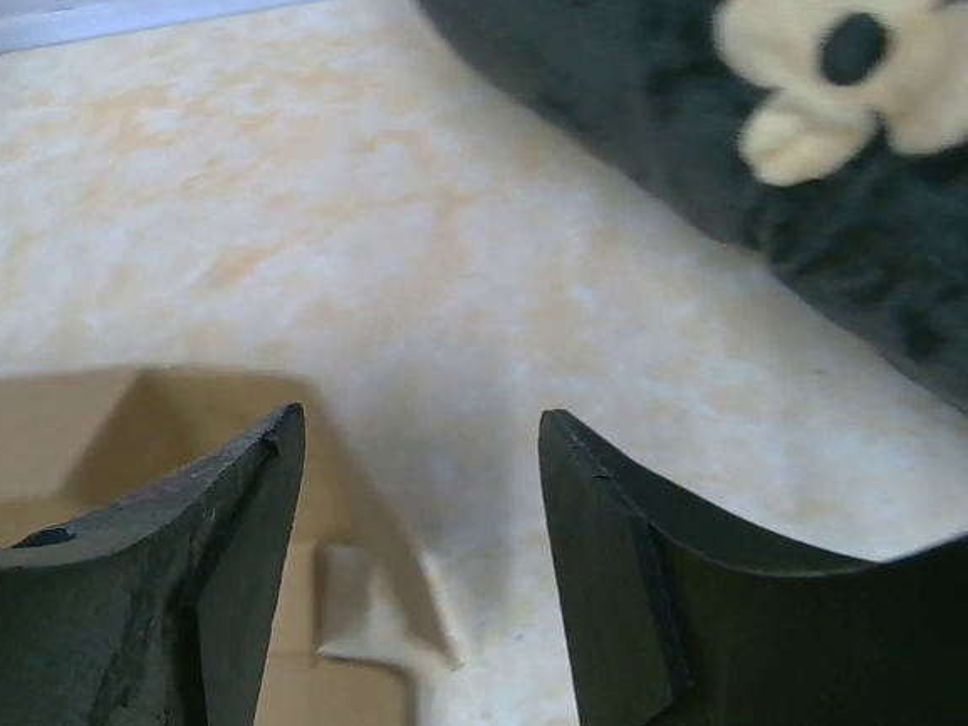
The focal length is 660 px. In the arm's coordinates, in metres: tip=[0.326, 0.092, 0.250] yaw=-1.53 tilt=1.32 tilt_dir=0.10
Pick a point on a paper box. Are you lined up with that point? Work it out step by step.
Paper box: pixel (0, 460)
Going straight down, the gripper lands at: (515, 555)
Offset right in the picture ≈ -0.146 m
Offset up in the picture ≈ 0.009 m
Picture right, in the arm's axes = (cos(yaw), sin(yaw)) = (cos(-1.53), sin(-1.53)) = (0.041, -0.999)
Picture up, in the arm's axes = (-sin(yaw), cos(yaw)) = (0.999, 0.041)
Move = offset right × picture right + offset up × picture up = -0.146 × (0.041, -0.999) + 0.009 × (0.999, 0.041) = (0.003, 0.146) m
New position = tip + move = (0.326, 0.092) + (0.003, 0.146) = (0.329, 0.238) m
Distance to move = √(0.003² + 0.146²) = 0.146 m
Lined up (within 0.02 m)? 0.146 ≥ 0.02, so no
